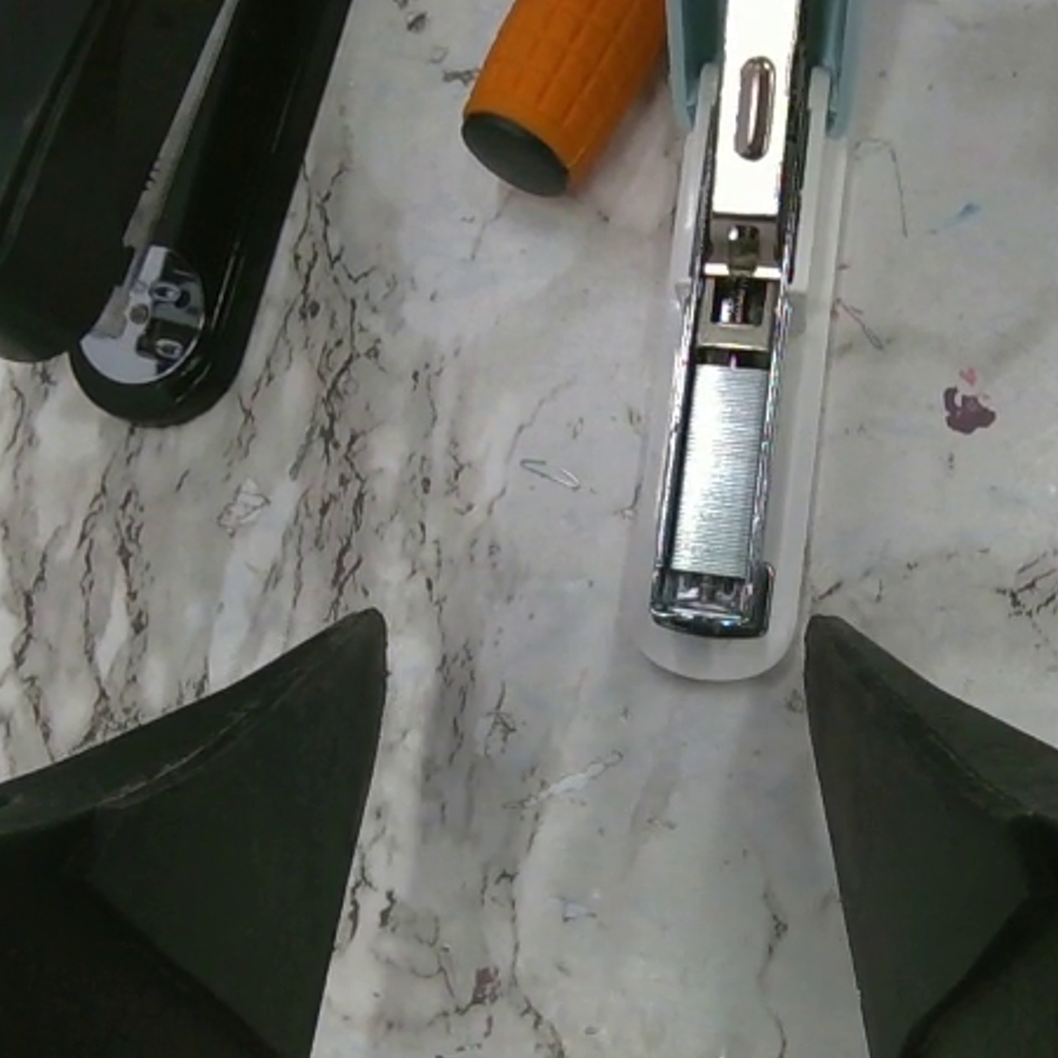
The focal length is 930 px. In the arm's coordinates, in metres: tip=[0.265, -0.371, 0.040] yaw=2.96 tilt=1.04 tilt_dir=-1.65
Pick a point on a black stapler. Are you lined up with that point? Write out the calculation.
Black stapler: at (88, 182)
Going straight down, the gripper lands at: (621, 642)
Gap right in the picture ≈ -0.078 m
Gap up in the picture ≈ 0.073 m
Picture right, in the arm's axes = (cos(yaw), sin(yaw)) = (cos(2.96), sin(2.96)) = (-0.984, 0.181)
Picture up, in the arm's axes = (-sin(yaw), cos(yaw)) = (-0.181, -0.984)
Move = gap right × picture right + gap up × picture up = -0.078 × (-0.984, 0.181) + 0.073 × (-0.181, -0.984) = (0.064, -0.086) m
Target = tip + move = (0.265, -0.371) + (0.064, -0.086) = (0.329, -0.457) m
Length of the move = √(0.064² + (-0.086)²) = 0.107 m
Lined up (within 0.02 m)? 0.107 ≥ 0.02, so no
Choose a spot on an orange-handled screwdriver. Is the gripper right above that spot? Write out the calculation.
Orange-handled screwdriver: at (577, 45)
Going straight down, the gripper lands at: (621, 642)
Gap right in the picture ≈ -0.001 m
Gap up in the picture ≈ 0.100 m
Picture right, in the arm's axes = (cos(yaw), sin(yaw)) = (cos(2.96), sin(2.96)) = (-0.984, 0.181)
Picture up, in the arm's axes = (-sin(yaw), cos(yaw)) = (-0.181, -0.984)
Move = gap right × picture right + gap up × picture up = -0.001 × (-0.984, 0.181) + 0.100 × (-0.181, -0.984) = (-0.017, -0.099) m
Target = tip + move = (0.265, -0.371) + (-0.017, -0.099) = (0.248, -0.470) m
Length of the move = √((-0.017)² + (-0.099)²) = 0.100 m
Lined up (within 0.02 m)? 0.100 ≥ 0.02, so no
